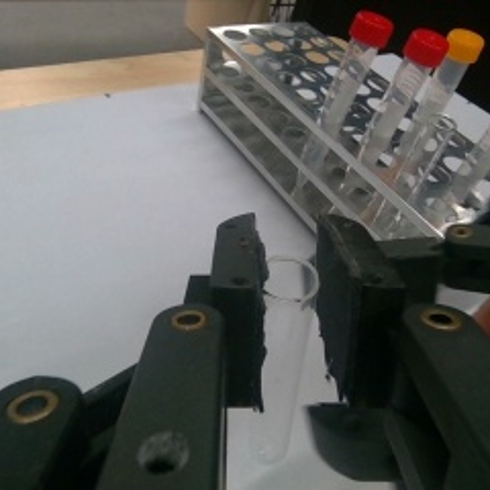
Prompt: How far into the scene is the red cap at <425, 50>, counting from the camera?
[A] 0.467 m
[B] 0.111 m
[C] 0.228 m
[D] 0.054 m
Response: [C]

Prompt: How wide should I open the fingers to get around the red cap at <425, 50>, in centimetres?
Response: 2.0 cm

